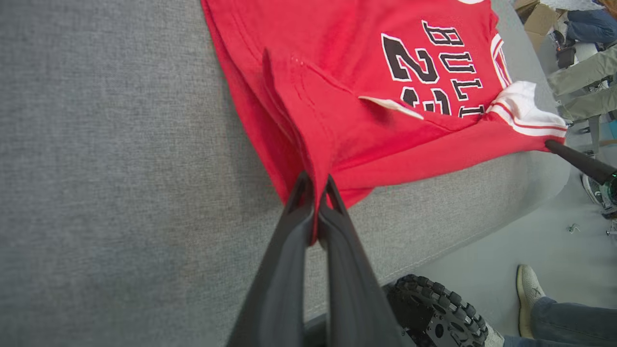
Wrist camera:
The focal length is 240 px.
In this image, the depth of the wheel at x=434, y=313 is roughly 423 mm.
The distance between the lens and the spot at x=539, y=297 is 690 mm.
In camera coordinates, the spot at x=217, y=110 has a depth of 135 mm.
In the real scene, the wheel at x=434, y=313 and the spot at x=217, y=110 are separated by 510 mm, point to point.
